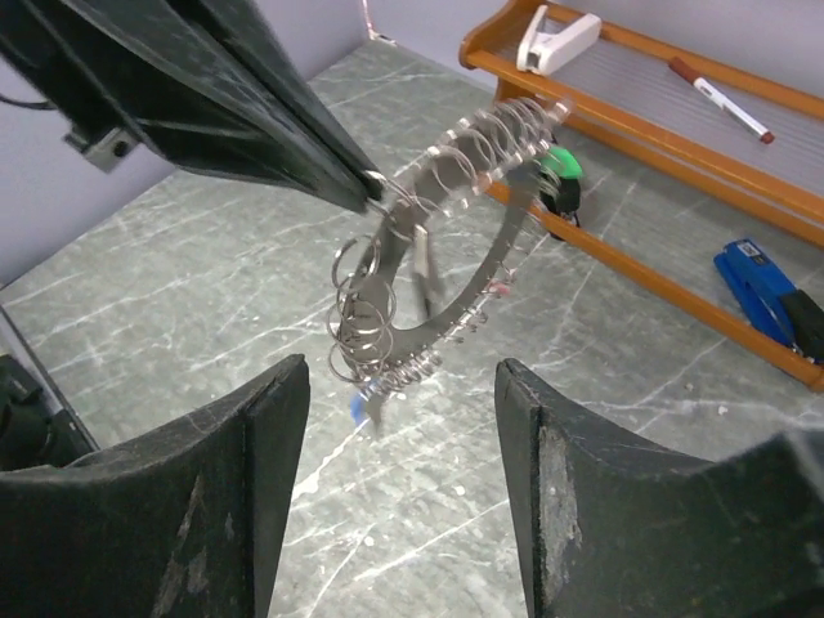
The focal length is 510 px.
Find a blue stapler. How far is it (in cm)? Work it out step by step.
Pixel: (779, 309)
Opposite edges: (753, 326), (793, 284)
Apparent size = √((793 - 753)² + (326 - 284)²) = 58 px
Physical size ≈ 5.5 cm
Distance from the camera = focal length × physical size / apparent size = 510 × 5.5 / 58 = 48.4 cm
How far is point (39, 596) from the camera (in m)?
0.047
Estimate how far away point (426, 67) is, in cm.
83.4
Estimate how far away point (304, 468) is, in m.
0.498
